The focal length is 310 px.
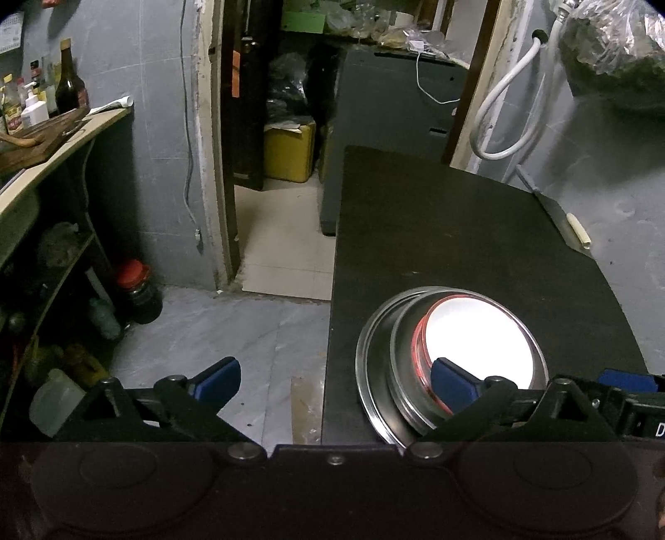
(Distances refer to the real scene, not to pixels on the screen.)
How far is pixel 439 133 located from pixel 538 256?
88.3cm

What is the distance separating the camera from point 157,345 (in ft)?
3.261

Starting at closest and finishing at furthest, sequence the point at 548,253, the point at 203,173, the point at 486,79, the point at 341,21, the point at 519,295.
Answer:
the point at 519,295, the point at 548,253, the point at 486,79, the point at 203,173, the point at 341,21

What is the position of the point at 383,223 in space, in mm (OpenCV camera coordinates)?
(58, -75, 376)

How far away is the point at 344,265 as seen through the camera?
1.039ft

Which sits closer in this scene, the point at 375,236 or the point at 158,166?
the point at 375,236

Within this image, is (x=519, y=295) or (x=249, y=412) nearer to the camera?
(x=519, y=295)

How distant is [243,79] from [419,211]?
1.377 meters

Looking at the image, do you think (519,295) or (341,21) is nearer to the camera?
(519,295)

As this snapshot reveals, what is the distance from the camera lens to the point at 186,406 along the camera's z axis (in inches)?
2.86

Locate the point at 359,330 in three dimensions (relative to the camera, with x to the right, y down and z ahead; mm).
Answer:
(20, 40, 266)

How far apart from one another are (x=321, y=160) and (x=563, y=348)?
162.7 cm

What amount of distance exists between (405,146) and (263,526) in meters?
1.279

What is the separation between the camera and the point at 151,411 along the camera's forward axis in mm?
74

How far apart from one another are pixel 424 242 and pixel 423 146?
94.4cm

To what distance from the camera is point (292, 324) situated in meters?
1.153

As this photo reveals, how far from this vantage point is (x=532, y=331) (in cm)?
29.4

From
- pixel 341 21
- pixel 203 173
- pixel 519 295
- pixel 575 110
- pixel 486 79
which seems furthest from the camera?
pixel 341 21

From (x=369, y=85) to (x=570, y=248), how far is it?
0.893 m

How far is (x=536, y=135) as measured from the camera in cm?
60.9

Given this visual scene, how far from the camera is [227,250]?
1.118 meters

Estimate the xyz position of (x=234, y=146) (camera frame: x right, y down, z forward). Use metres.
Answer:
(-0.552, -0.745, 1.505)

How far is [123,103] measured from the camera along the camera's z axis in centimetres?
59.5
